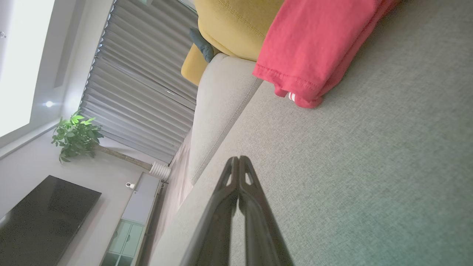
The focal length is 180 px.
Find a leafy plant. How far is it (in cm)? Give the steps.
Position in the image: (78, 135)
Edges: (57, 146), (100, 127)
Span in the image = √((100 - 57)² + (146 - 127)²) = 47 px
Physical span ≈ 74.1 cm
Distance = focal length · physical span / span in the image = 180 · 74.1 / 47 = 283.8 cm
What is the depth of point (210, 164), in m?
0.464
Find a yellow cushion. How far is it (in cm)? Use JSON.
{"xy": [235, 20], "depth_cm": 48.4}
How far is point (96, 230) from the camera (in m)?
2.327
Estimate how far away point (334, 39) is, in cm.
17.1
